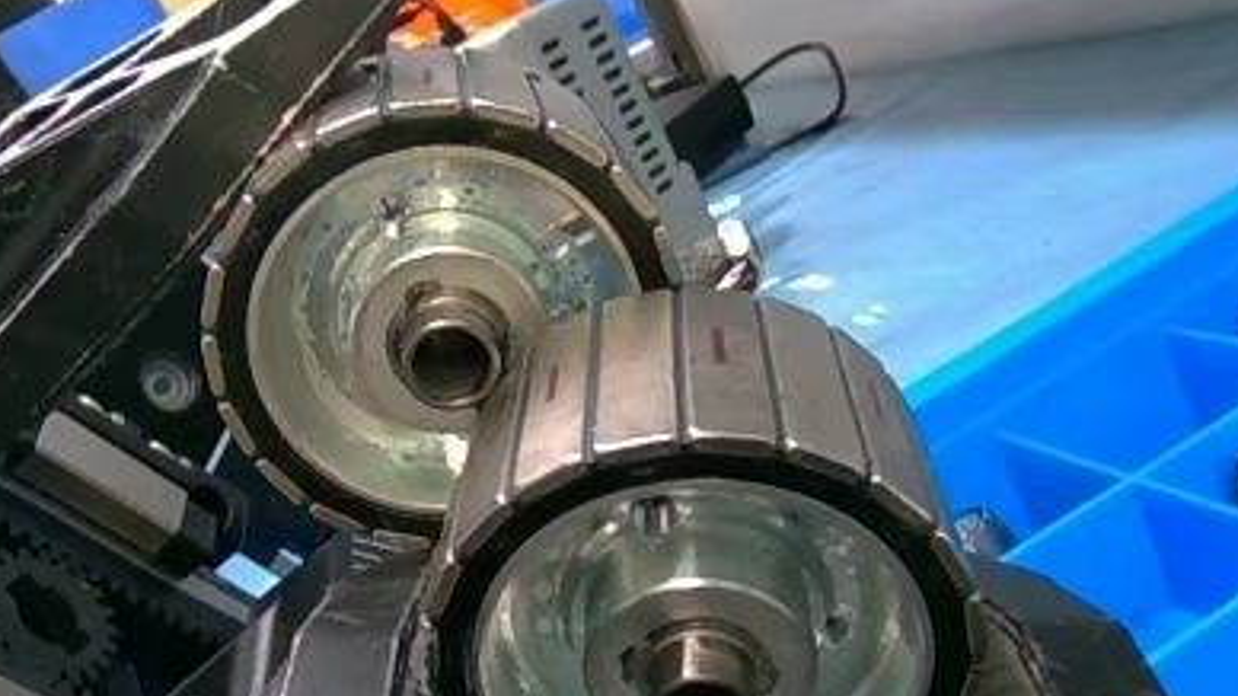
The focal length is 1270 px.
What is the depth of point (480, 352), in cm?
10.6
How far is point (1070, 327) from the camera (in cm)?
33.0
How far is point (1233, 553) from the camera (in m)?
0.256
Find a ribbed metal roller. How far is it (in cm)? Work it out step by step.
Pixel: (697, 585)
Opposite edges: (436, 616), (943, 531)
Size in the image = sqrt((943 - 436)**2 + (616 - 531)**2) = 514 px
True size ~ 3.2 cm
Distance = focal length * true size / size in the image = 1270 * 3.2 / 514 = 7.9 cm
